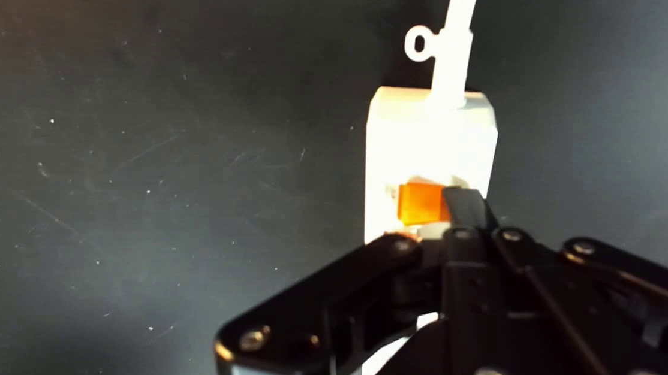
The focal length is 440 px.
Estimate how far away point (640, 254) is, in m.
0.23
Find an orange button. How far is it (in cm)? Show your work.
Location: (421, 203)
Edge pixels: (419, 180), (424, 224)
Span in pixels = √((424 - 419)² + (224 - 180)²) = 44 px
Actual span ≈ 1.8 cm
Depth = focal length · actual span / span in pixels = 440 · 1.8 / 44 = 18.0 cm
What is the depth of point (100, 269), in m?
0.27
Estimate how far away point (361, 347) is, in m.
0.11
